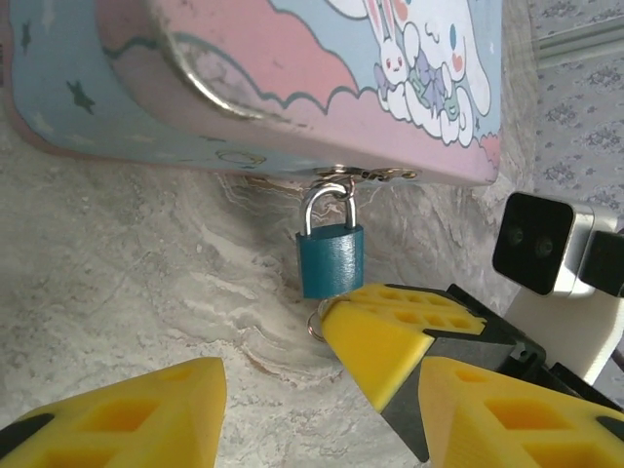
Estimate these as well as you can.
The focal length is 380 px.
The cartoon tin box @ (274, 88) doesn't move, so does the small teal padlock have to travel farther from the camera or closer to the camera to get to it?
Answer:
Closer.
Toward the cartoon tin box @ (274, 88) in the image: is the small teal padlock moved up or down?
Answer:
Up.
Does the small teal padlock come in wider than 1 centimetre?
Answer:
Yes.
